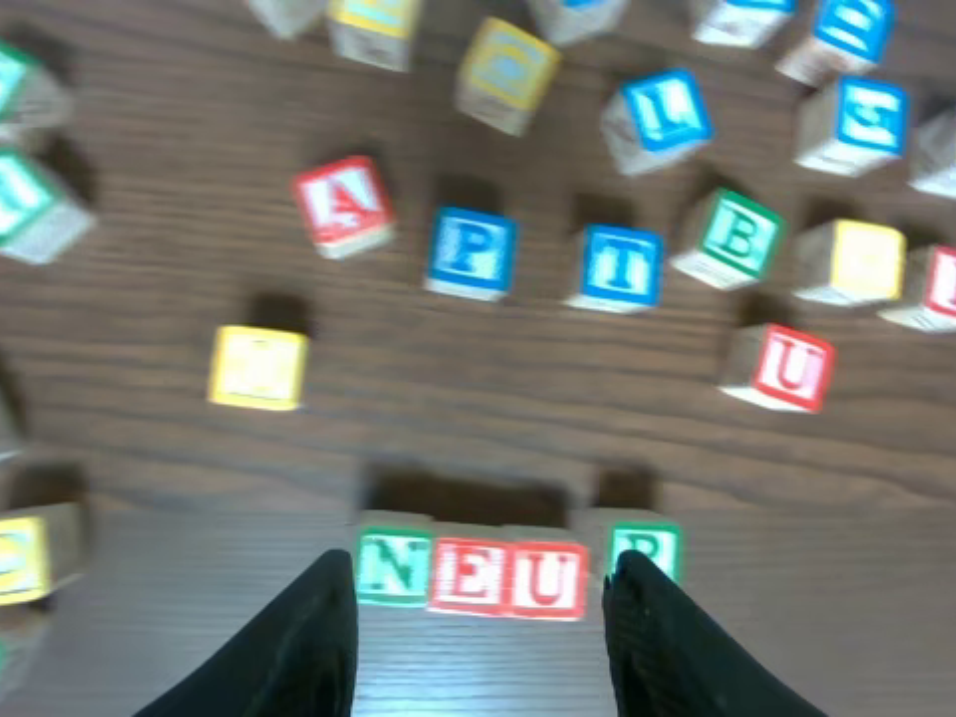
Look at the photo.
**Question:** When shrinking the frame from the right edge only, which survives the crop longest, the yellow block at pixel [257, 369] or the blue block at pixel [475, 238]?
**Answer:** the yellow block

**Question:** A vertical partition drawn in the image halfway between the blue block at pixel [475, 238] and the yellow block at pixel [257, 369] splits the picture in two. Which part holds the yellow block at pixel [257, 369]: right or left?
**Answer:** left

**Question:** Which direction, right or left, do you sweep the red-framed cube at pixel [341, 196] to get it closer to the gripper, as the camera sees it?
**Answer:** right

